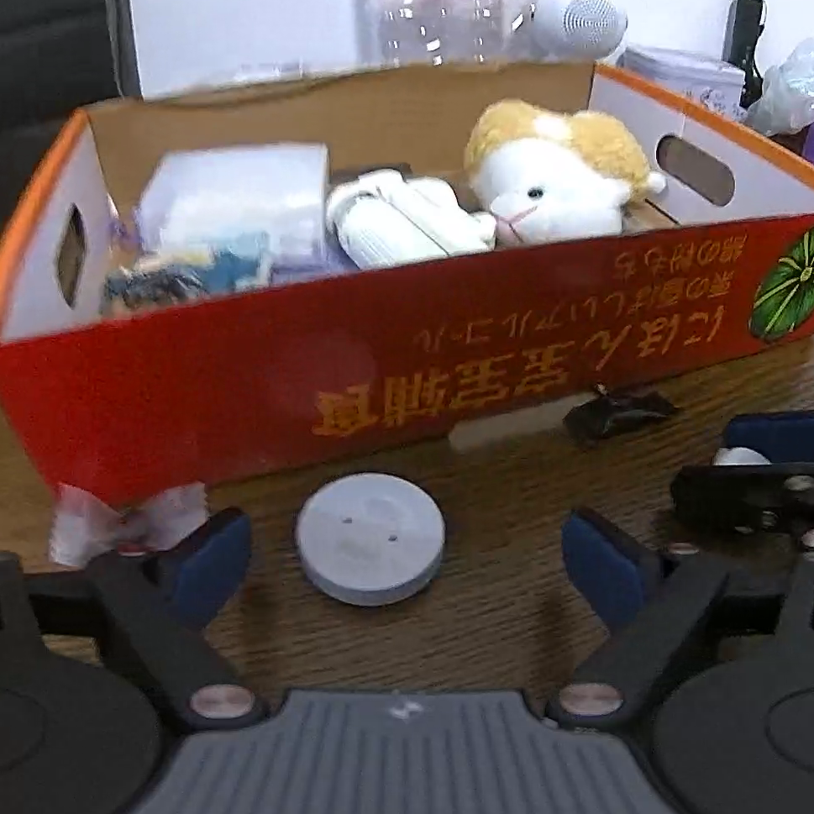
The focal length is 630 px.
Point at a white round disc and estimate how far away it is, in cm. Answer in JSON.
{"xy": [370, 548], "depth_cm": 16.2}
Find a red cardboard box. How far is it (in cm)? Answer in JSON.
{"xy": [414, 380], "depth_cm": 18.2}
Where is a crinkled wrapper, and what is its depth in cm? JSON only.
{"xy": [120, 522], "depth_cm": 16.9}
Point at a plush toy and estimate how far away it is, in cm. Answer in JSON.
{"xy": [565, 170], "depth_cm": 27.0}
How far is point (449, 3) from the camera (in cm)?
40.3
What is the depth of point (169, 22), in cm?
39.6
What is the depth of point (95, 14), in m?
0.28
